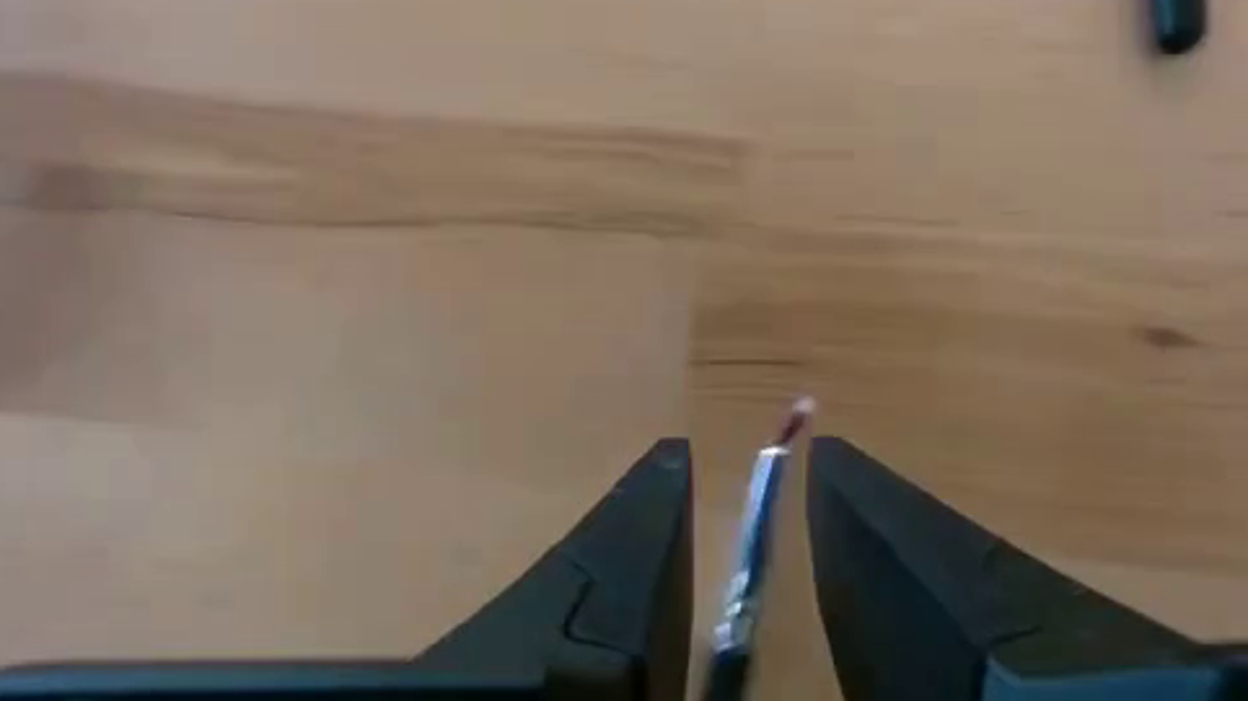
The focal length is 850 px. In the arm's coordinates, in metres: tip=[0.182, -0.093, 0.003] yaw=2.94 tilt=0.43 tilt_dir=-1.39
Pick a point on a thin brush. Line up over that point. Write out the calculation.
Thin brush: at (754, 528)
Where the gripper would land: (774, 464)
Gap right in the image ≈ -0.003 m
Gap up in the image ≈ -0.010 m
Image right, in the arm's axes = (cos(yaw), sin(yaw)) = (cos(2.94), sin(2.94)) = (-0.980, 0.200)
Image up, in the arm's axes = (-sin(yaw), cos(yaw)) = (-0.200, -0.980)
Move = gap right × image right + gap up × image up = -0.003 × (-0.980, 0.200) + (-0.010) × (-0.200, -0.980) = (0.005, 0.009) m
Goal = tip + move = (0.182, -0.093) + (0.005, 0.009) = (0.187, -0.084) m
Length of the move = √(0.005² + 0.009²) = 0.010 m
Already lined up (within 0.02 m)? 0.010 < 0.02, so yes
